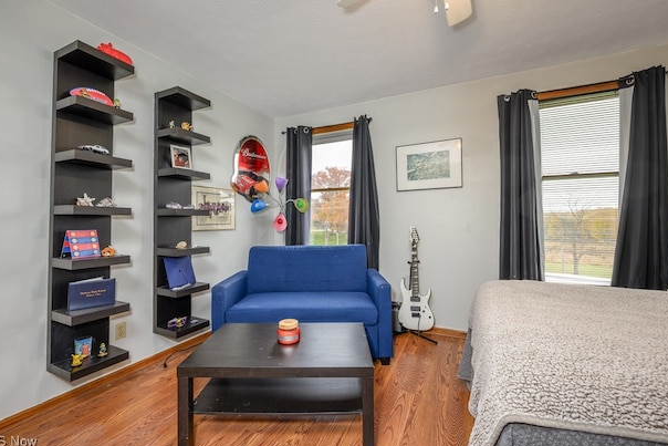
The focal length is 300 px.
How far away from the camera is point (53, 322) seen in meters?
1.69

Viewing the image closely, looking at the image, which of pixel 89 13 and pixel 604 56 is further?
pixel 604 56

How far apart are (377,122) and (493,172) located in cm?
126

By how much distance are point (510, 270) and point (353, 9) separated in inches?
90.8

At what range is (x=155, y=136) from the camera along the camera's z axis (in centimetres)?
229

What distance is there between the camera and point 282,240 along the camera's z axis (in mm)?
3678

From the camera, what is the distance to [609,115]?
2.42 meters

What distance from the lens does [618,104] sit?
7.80 feet

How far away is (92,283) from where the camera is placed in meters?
1.74

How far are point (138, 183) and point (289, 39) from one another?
1522mm

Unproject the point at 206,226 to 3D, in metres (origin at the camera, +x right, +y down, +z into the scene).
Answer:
(-1.20, 0.03, 2.79)

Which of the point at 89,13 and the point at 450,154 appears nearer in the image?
the point at 89,13

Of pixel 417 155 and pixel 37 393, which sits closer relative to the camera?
pixel 37 393

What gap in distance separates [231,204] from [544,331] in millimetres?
2779

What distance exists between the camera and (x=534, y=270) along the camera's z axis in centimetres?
249

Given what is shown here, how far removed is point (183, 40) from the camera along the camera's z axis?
2096 mm

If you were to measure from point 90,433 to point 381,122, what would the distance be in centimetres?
323

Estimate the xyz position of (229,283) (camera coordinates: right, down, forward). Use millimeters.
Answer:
(-788, 456, 2249)

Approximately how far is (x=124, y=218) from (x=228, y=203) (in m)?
1.06

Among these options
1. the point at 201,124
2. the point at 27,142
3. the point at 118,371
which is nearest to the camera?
the point at 27,142

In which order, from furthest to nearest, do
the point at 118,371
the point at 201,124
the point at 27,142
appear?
the point at 201,124 > the point at 118,371 > the point at 27,142

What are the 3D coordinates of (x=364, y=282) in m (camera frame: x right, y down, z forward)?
(0.27, 0.53, 2.66)

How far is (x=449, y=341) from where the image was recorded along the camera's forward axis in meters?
2.72
